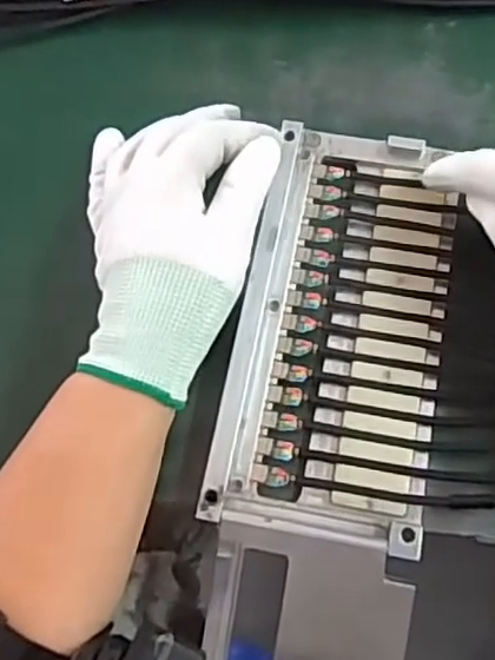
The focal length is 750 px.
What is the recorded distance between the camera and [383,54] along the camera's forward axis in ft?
1.358

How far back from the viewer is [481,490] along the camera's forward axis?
35.0 centimetres

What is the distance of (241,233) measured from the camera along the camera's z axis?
1.145 ft

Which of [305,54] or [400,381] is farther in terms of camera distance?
[305,54]

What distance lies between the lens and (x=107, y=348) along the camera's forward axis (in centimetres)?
32.6

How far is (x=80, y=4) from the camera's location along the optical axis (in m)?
0.434

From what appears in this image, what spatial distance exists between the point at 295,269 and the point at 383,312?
5.0 cm

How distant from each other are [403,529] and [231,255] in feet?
0.468

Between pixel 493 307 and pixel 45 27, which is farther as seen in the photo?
pixel 45 27

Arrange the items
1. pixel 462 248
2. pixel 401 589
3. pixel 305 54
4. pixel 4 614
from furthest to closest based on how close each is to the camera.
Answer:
pixel 305 54, pixel 462 248, pixel 401 589, pixel 4 614

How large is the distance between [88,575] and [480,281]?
221 millimetres

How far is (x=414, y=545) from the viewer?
1.106 feet

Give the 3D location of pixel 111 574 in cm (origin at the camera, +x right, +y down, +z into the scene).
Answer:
(-5.3, 9.5, 32.5)

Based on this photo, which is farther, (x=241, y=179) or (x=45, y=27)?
(x=45, y=27)

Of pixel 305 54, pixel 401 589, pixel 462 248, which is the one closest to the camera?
pixel 401 589

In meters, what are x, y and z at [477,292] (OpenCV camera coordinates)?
(0.116, -0.019, 0.370)

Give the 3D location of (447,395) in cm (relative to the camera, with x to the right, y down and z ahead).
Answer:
(9.6, 3.1, 36.0)

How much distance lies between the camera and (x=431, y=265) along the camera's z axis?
37.6cm

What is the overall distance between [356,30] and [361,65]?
2.4cm

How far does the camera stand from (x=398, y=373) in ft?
1.195

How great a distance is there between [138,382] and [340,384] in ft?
0.334

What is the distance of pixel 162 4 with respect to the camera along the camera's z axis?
432 mm

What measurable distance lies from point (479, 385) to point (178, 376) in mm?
144
